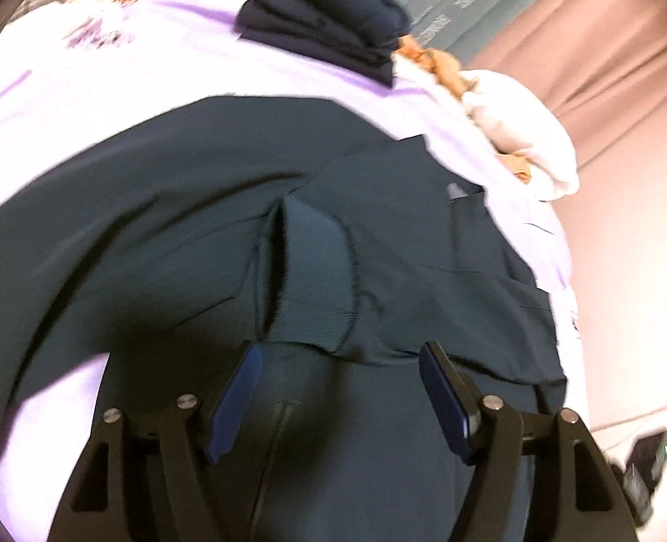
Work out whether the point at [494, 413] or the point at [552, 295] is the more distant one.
the point at [552, 295]

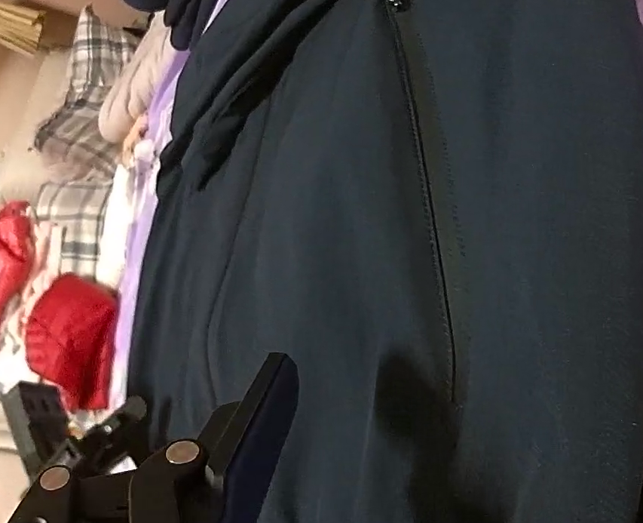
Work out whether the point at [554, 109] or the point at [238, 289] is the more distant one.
the point at [238, 289]

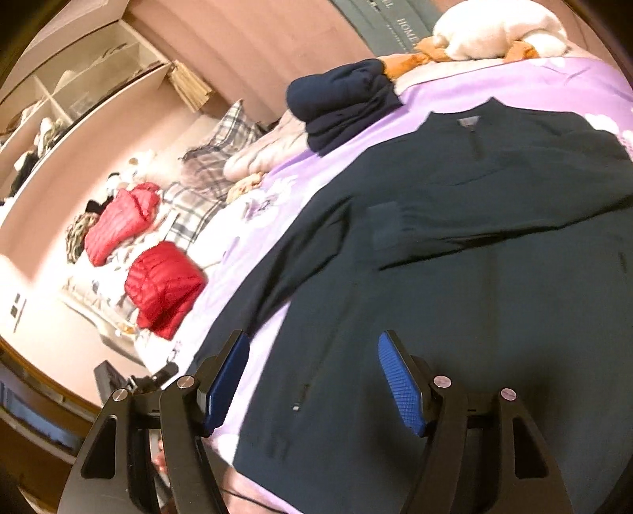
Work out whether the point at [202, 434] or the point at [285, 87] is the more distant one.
the point at [285, 87]

